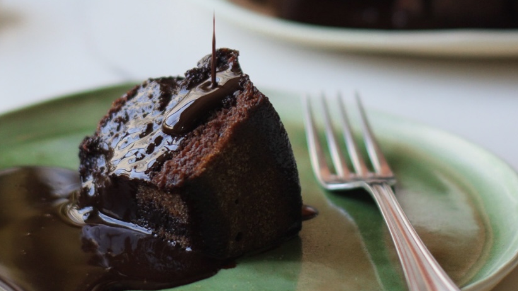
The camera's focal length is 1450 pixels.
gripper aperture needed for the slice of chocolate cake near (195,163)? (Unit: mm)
Close to 59 millimeters.
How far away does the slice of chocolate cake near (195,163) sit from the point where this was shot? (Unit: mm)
Looks like 383 millimeters.
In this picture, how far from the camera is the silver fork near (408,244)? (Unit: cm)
It's roughly 37.0 centimeters from the lens.
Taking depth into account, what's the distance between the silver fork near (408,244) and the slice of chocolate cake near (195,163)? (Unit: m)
Close to 0.059 meters.
